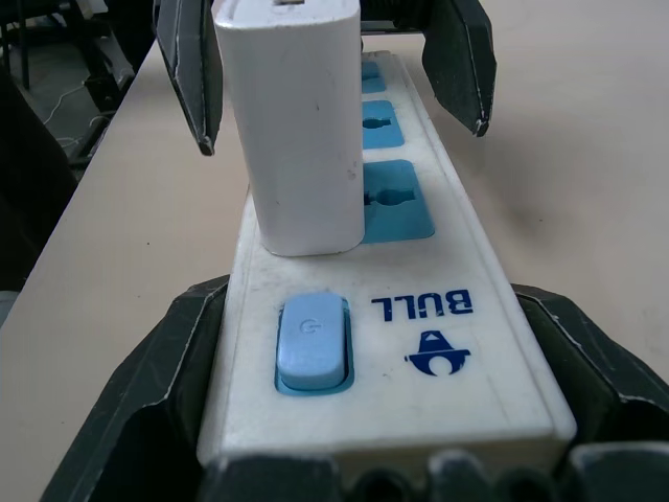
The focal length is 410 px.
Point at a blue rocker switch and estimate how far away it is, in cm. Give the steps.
Pixel: (312, 329)
Endpoints: (278, 341), (345, 341)
Span in pixels = 345 - 278 = 67 px
Physical span ≈ 1.1 cm
Distance = focal length · physical span / span in pixels = 410 · 1.1 / 67 = 6.7 cm
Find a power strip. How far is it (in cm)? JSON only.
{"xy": [452, 371], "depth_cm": 6.5}
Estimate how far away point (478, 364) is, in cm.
6.5
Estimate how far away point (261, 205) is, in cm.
7.9
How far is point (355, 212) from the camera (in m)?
0.081
